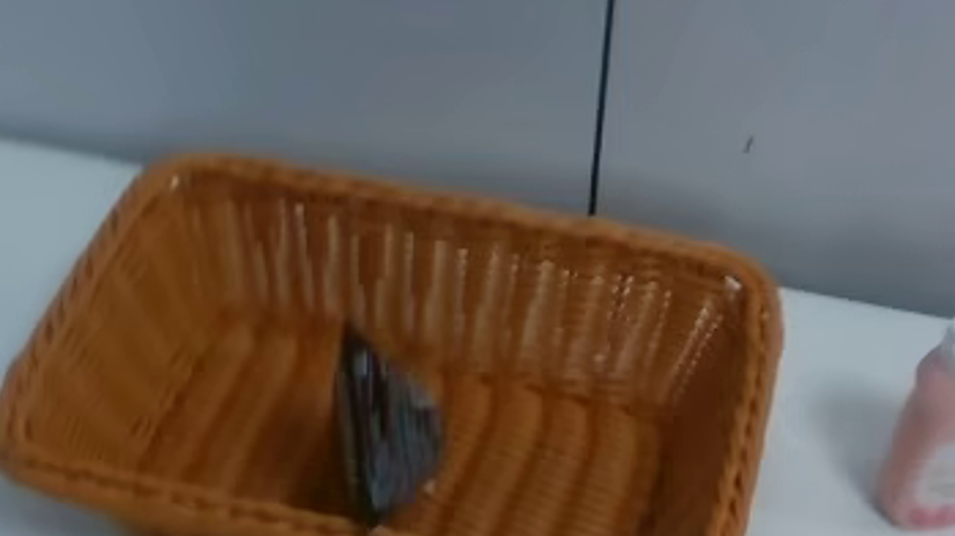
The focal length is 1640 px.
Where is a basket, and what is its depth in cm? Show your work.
Position in the image: (171, 504)
Endpoints: (37, 325), (755, 475)
Apparent size = sqrt((755 - 37)^2 + (475 - 325)^2) = 734 px
Physical size: about 29.5 cm
Distance = focal length * physical size / apparent size = 1640 * 29.5 / 734 = 65.9 cm
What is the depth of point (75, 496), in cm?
61.8
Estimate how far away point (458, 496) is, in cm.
70.2
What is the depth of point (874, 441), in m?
0.74
